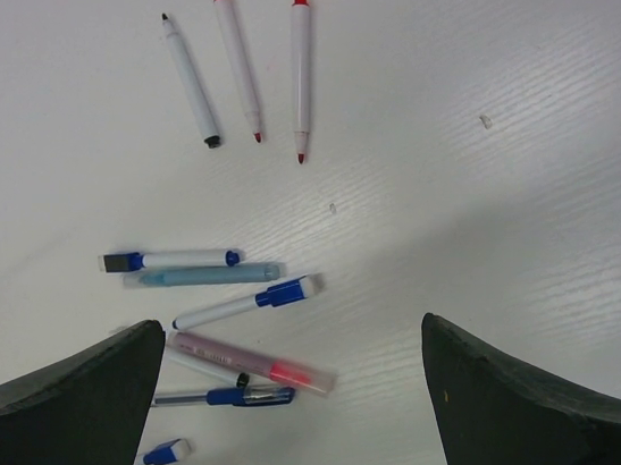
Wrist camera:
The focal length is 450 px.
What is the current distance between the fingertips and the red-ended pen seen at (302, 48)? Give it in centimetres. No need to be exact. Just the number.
17
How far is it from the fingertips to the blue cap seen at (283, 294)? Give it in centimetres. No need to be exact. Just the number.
12
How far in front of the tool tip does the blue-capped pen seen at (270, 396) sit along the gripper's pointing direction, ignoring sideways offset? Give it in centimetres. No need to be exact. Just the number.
4
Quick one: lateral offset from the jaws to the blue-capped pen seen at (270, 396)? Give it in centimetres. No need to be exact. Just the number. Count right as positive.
-2
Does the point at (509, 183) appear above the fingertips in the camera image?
yes
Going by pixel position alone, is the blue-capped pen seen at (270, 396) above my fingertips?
no
